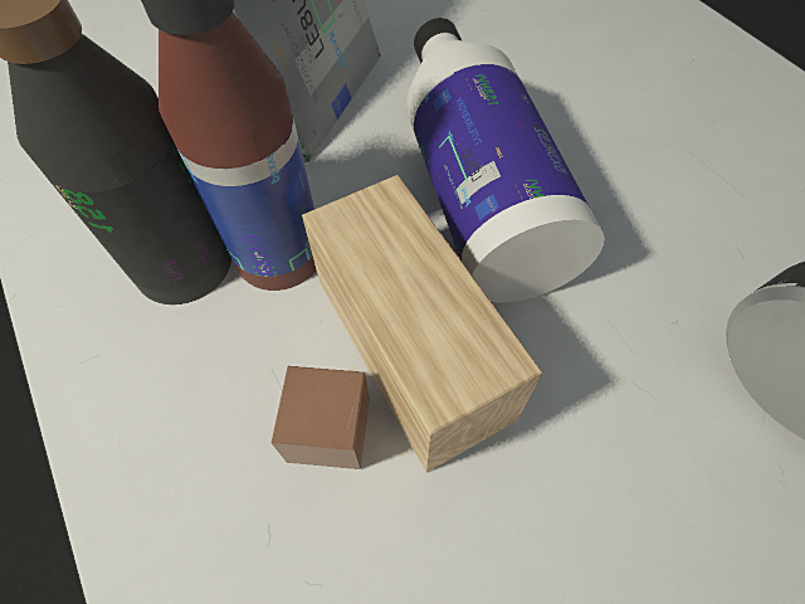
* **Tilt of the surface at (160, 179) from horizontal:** 90 degrees
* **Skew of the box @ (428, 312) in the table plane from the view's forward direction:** 28 degrees
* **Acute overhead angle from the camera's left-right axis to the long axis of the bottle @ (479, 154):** 76 degrees
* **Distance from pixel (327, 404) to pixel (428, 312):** 6.0 centimetres
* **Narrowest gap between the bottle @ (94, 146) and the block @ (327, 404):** 8.2 centimetres
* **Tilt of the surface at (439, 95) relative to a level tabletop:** 40 degrees
